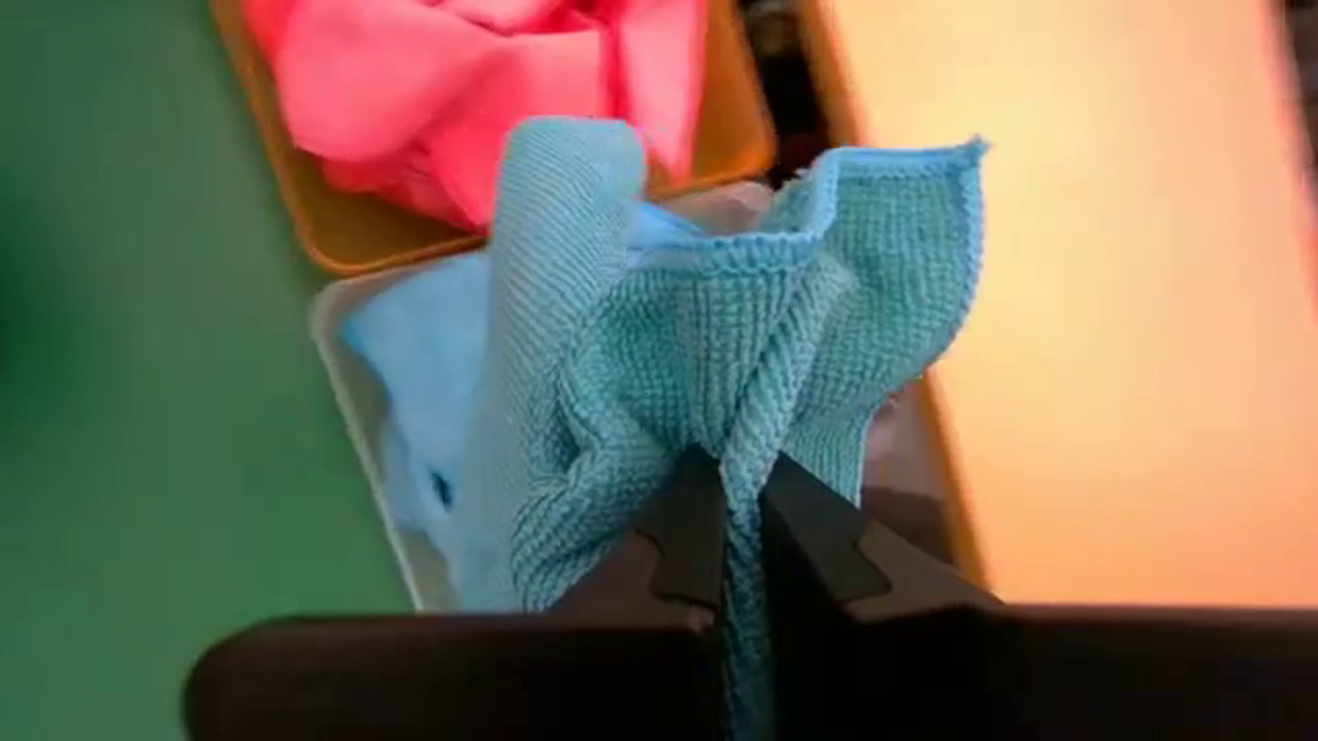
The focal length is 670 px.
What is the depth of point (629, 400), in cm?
10.5
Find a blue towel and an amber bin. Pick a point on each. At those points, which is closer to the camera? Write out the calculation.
Blue towel: at (734, 342), depth ≈ 9.6 cm
Amber bin: at (363, 235), depth ≈ 33.3 cm
Comparison: 9.6 < 33.3
Answer: blue towel
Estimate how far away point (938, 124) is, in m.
0.568
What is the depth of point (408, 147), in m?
0.278
